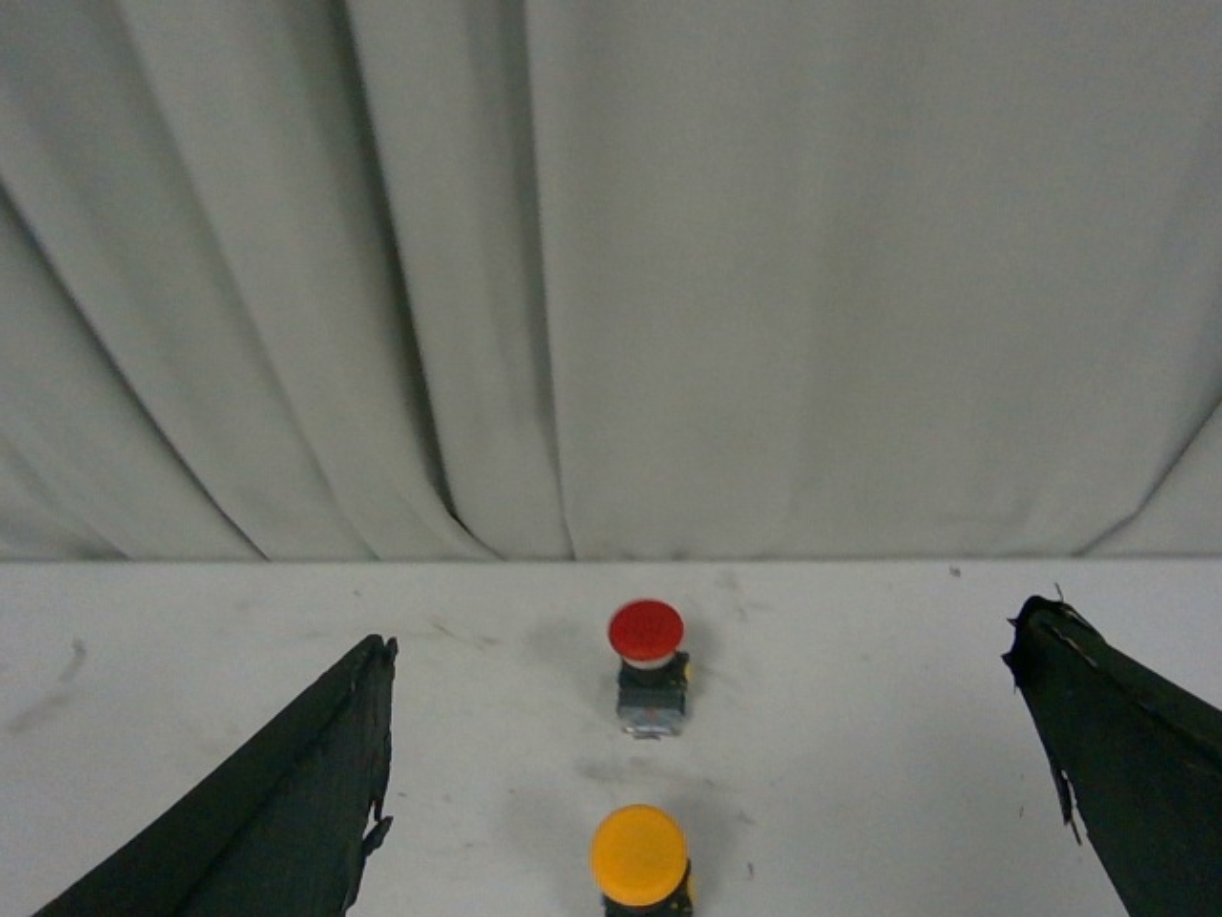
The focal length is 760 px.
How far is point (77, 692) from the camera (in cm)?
46.5
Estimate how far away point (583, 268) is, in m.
0.34
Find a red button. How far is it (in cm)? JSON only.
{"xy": [648, 665], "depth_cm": 37.1}
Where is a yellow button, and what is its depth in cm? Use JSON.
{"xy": [640, 860], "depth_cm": 28.0}
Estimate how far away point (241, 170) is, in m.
0.32
